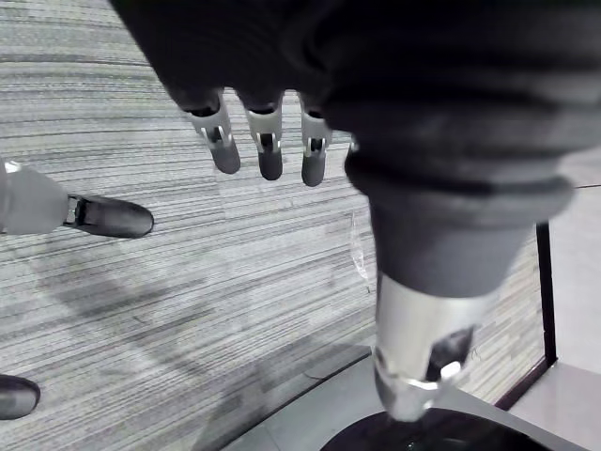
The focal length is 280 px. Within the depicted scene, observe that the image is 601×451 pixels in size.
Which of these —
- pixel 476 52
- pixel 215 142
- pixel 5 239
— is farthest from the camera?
pixel 5 239

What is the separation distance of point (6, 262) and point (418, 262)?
618mm

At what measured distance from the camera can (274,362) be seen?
649mm

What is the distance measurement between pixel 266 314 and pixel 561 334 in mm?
1542

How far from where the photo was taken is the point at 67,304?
1.557 feet

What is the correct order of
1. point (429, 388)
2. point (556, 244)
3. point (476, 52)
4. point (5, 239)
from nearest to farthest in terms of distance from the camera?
point (476, 52), point (429, 388), point (5, 239), point (556, 244)

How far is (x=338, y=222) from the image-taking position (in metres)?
0.73

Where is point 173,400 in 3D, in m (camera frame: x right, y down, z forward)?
(-0.261, 0.320, 0.551)

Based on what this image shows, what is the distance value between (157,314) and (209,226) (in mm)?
190

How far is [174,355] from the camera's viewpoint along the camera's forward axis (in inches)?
21.67

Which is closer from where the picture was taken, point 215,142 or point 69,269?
point 215,142

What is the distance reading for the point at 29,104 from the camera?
442 millimetres

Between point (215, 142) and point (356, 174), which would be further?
point (215, 142)

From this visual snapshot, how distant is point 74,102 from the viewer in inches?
18.46

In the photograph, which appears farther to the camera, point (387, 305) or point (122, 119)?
point (122, 119)

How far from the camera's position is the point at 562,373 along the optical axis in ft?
4.42

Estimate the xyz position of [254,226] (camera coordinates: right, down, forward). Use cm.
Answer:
(-11.7, -1.7, 62.2)

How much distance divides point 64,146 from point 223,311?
1.311ft

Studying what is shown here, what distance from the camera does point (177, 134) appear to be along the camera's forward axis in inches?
21.42

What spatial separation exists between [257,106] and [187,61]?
3.8cm

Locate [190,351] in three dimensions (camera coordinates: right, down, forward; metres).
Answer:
(-0.234, 0.232, 0.564)

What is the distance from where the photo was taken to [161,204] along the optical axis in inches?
21.06

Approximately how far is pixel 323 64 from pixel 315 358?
734 mm
